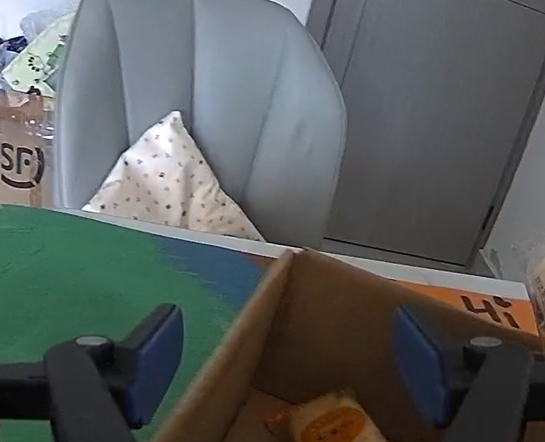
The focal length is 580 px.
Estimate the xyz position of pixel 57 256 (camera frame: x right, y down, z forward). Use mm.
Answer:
(-158, 28, 405)

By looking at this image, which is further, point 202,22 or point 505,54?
point 505,54

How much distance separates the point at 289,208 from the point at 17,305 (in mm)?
609

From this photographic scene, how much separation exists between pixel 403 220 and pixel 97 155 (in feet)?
4.99

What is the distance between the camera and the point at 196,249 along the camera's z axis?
0.46 meters

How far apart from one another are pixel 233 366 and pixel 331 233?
1.86 m

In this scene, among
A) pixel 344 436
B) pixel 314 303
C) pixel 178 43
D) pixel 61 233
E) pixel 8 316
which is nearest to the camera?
pixel 344 436

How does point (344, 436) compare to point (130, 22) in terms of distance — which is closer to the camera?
point (344, 436)

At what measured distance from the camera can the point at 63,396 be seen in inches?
3.21

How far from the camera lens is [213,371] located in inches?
7.83

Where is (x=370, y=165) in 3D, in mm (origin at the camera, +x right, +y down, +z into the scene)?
(336, -189, 1960)

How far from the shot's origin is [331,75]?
884 mm

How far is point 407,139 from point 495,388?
190.5 cm

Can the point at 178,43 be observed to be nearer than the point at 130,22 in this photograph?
No

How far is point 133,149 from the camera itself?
0.76 meters

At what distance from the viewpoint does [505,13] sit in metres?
1.71

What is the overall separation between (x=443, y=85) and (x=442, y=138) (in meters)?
0.19

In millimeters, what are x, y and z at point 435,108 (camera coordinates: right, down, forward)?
(547, -374, 1868)

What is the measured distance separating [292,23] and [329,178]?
257mm

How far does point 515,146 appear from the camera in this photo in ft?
6.28

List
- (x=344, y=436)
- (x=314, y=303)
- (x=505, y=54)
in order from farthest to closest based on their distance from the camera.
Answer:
(x=505, y=54) → (x=314, y=303) → (x=344, y=436)

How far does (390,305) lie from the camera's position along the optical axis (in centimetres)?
28.1

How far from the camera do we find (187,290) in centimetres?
41.1
